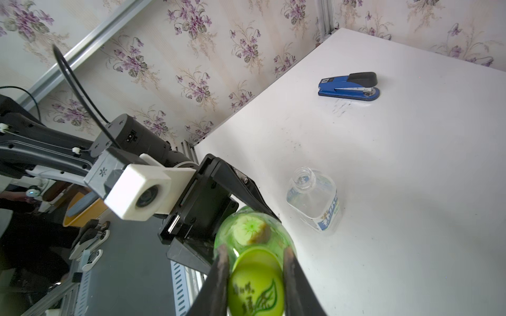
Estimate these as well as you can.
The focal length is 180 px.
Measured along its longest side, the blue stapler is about 5 inches.
